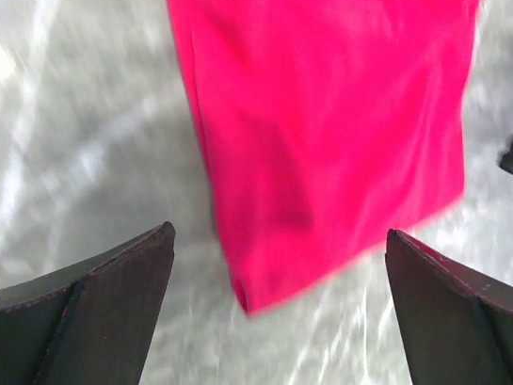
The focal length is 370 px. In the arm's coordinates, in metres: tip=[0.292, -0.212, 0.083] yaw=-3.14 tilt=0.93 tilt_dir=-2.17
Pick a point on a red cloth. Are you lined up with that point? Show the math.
Red cloth: at (325, 71)
Where the gripper would land if it went straight down: (210, 208)
Gap right in the image ~ 0.062 m
Gap up in the image ~ 0.076 m
Image right, in the arm's axes = (cos(yaw), sin(yaw)) = (cos(-3.14), sin(-3.14)) = (-1.000, -0.002)
Image up, in the arm's axes = (-sin(yaw), cos(yaw)) = (0.002, -1.000)
Move = gap right * image right + gap up * image up = 0.062 * (-1.000, -0.002) + 0.076 * (0.002, -1.000) = (-0.062, -0.076) m
Target = tip + move = (0.292, -0.212) + (-0.062, -0.076) = (0.230, -0.288) m
Distance to move = sqrt((-0.062)**2 + (-0.076)**2) = 0.098 m
Lined up (within 0.02 m)? 0.098 >= 0.02, so no
